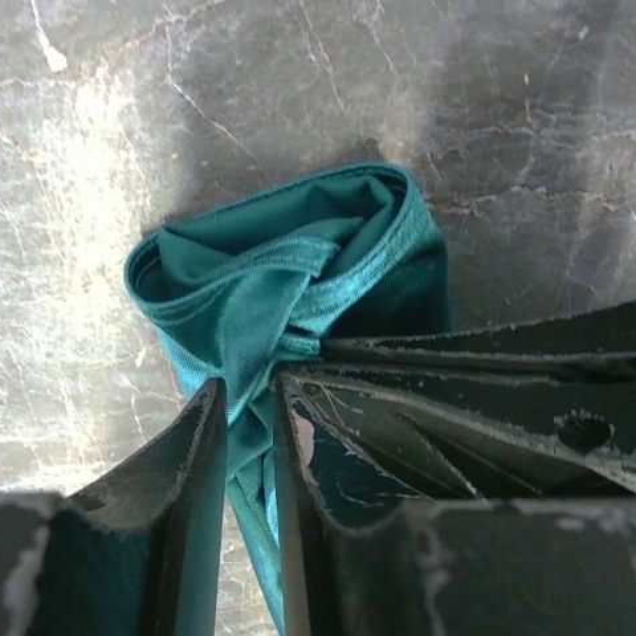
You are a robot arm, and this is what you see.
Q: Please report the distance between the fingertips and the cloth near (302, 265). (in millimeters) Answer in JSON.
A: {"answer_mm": 38}
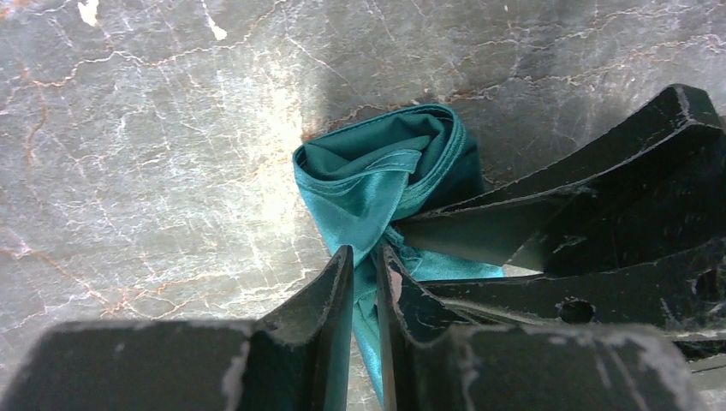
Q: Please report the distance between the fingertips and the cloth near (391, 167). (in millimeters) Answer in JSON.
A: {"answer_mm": 36}
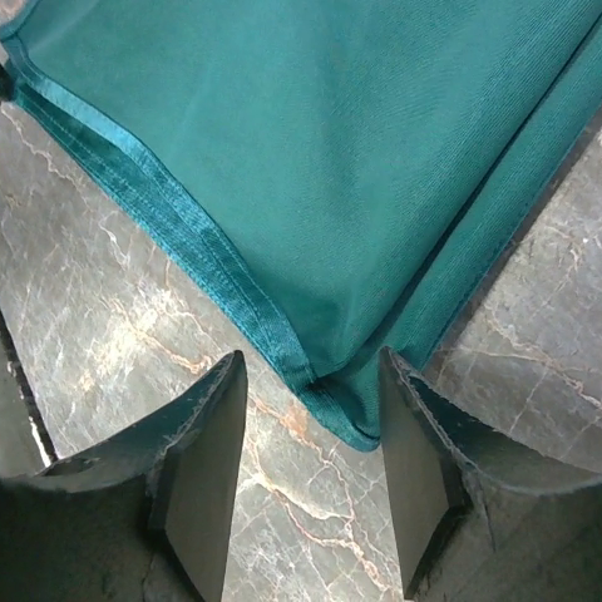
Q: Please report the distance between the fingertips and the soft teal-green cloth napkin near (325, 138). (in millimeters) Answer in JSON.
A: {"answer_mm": 77}
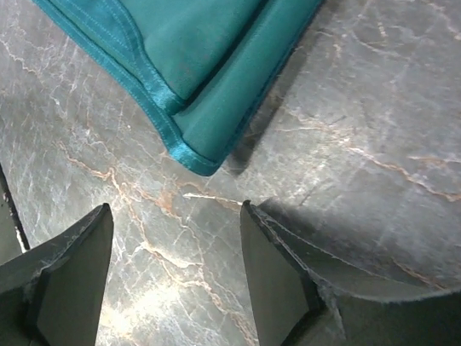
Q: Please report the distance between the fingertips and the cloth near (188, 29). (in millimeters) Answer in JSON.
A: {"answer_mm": 74}
